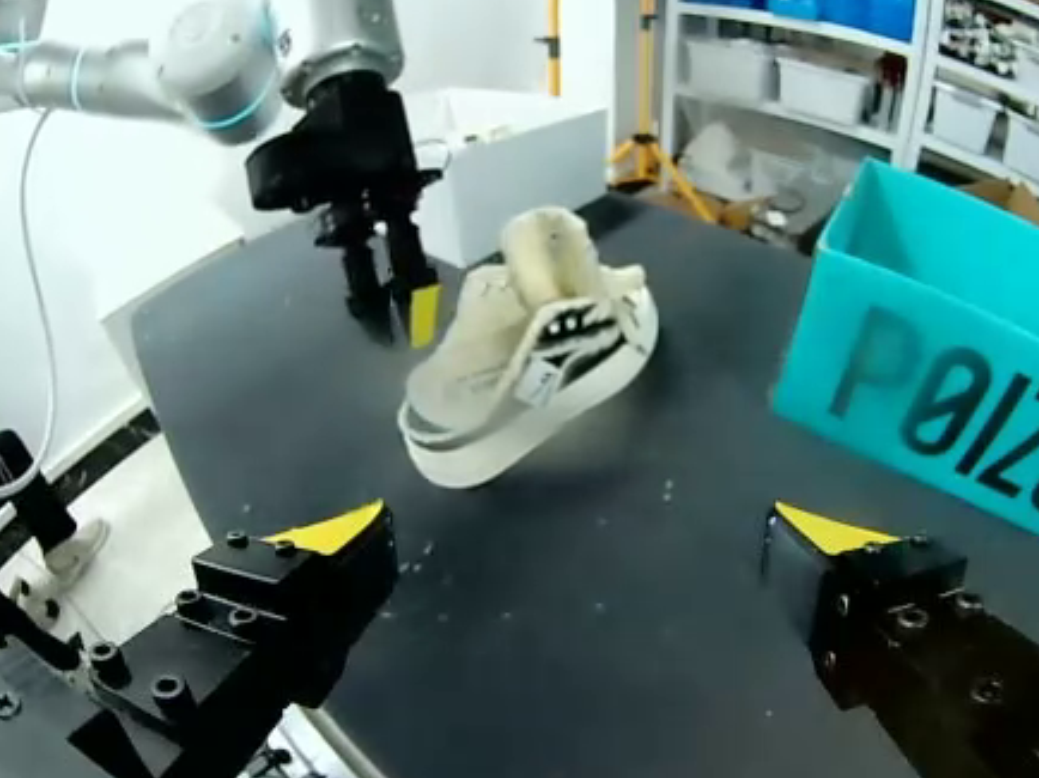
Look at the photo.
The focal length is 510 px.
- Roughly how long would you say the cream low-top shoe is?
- About 8.1 inches
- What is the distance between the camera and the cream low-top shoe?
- About 13.5 inches
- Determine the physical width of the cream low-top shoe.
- About 4.9 inches
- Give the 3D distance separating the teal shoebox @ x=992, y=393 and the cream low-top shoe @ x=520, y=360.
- About 13.1 inches
